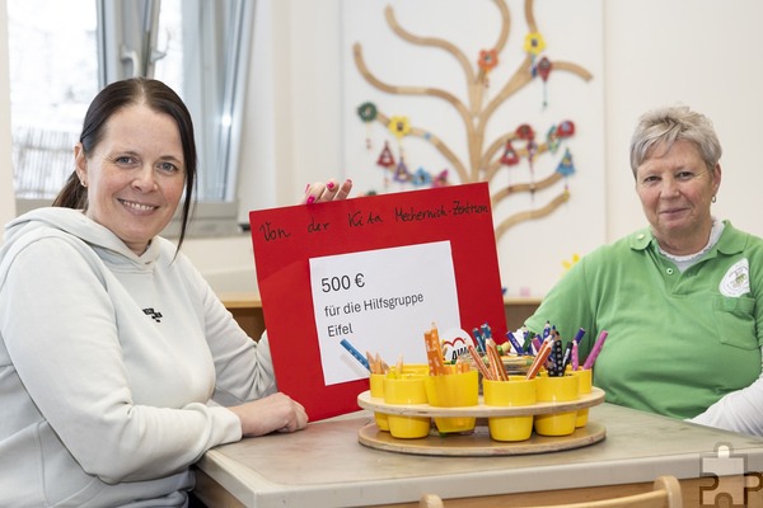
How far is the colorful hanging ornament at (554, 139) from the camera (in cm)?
429.7
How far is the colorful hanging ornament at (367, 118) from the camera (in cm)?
448.8
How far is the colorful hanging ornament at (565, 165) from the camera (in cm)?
428.1
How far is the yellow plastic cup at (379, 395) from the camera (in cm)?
158.6
